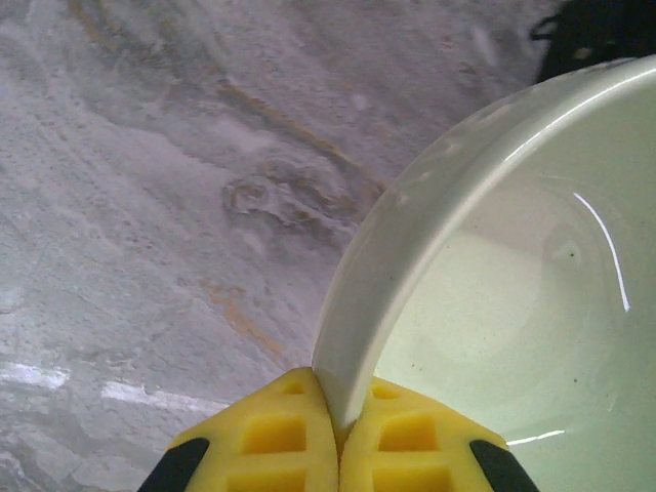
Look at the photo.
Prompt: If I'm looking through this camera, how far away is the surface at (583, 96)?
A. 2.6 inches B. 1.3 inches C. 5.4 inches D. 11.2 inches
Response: A.

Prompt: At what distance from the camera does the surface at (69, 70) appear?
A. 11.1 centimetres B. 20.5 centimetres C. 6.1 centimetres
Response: B.

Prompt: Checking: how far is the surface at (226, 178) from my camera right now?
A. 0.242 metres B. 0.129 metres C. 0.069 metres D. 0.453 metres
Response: A.

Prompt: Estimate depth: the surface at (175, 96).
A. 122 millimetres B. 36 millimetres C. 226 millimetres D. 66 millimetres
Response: C.

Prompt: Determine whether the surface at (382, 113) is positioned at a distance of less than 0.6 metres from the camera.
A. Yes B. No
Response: A.

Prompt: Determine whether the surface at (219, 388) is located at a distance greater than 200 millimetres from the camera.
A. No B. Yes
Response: B.

